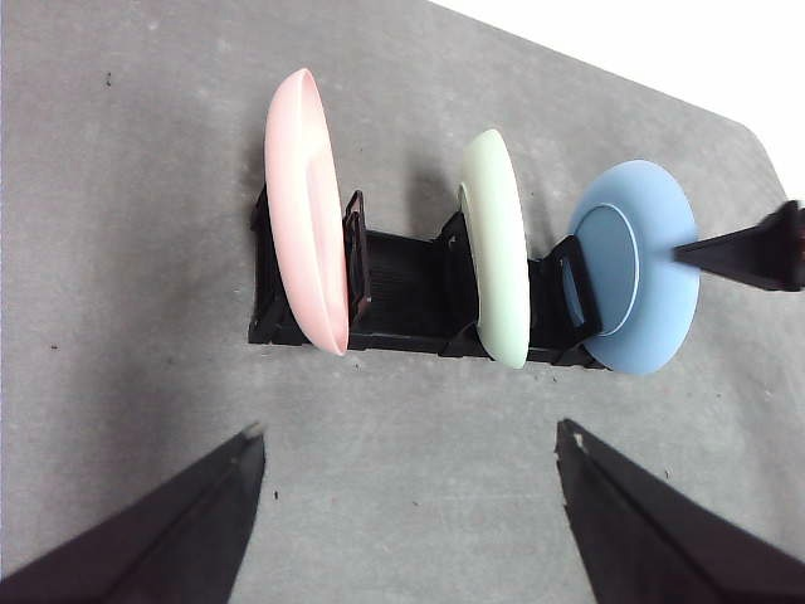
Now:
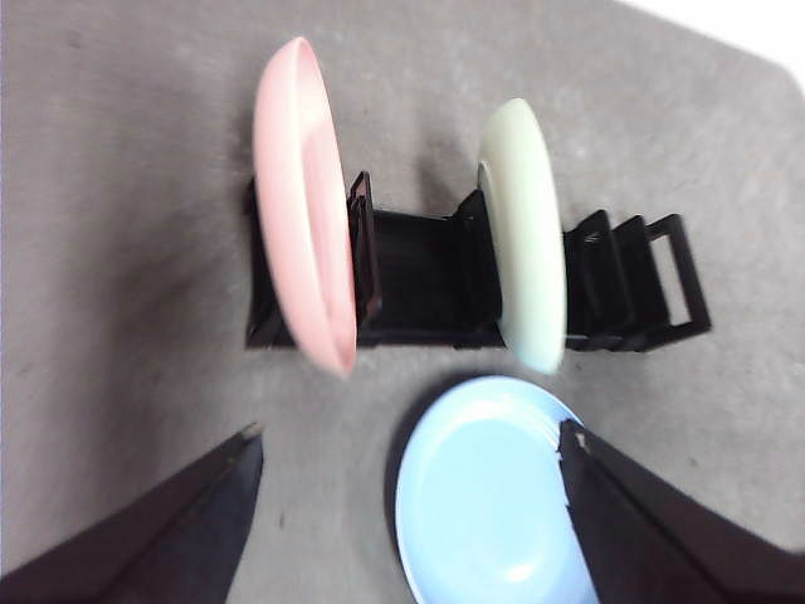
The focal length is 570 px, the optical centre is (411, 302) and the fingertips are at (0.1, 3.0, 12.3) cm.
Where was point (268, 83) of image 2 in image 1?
[276, 105]
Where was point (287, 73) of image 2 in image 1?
[293, 97]
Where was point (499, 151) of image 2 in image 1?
[476, 173]
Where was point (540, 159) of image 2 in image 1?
[509, 178]
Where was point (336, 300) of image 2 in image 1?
[331, 295]
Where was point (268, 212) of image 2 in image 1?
[276, 213]
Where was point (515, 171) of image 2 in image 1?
[488, 190]
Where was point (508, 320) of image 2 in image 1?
[483, 315]
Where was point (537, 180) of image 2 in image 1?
[507, 197]
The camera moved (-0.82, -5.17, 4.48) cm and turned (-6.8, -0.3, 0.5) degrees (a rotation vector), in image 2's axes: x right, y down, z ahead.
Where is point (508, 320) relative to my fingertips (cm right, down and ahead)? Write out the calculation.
Same point in image 1: (483, 315)
Lens distortion: small
With the camera's turn undone = (483, 315) rotated by (6.8, 0.3, -0.5) degrees = (486, 247)
Shift in y = 247 − 320 = -73 px
Pixels from centre = 247 − 302 = -55 px
Depth = (focal length × move down − pixels from centre × move ahead) / shift = (570 × (-5.17) − (-55) × 4.48) / (-73) = (-2946.9 − (-246.4)) / (-73) = -2700.5 / (-73) = 37.0 cm
Right of the camera = (x − centre x) × depth / focal length = (508 − 411) × 37.0 / 570 = 6.3 cm
Down from the camera = (y − centre y) × depth / focal length = (320 − 302) × 37.0 / 570 = 1.2 cm
Offset = (right, down, depth) − fingertips = (6.3, 1.2, 37.0) − (0.1, 3.0, 12.3) = (6.2, -1.8, 24.7) cm
Would closing now pinch that exact spot? no
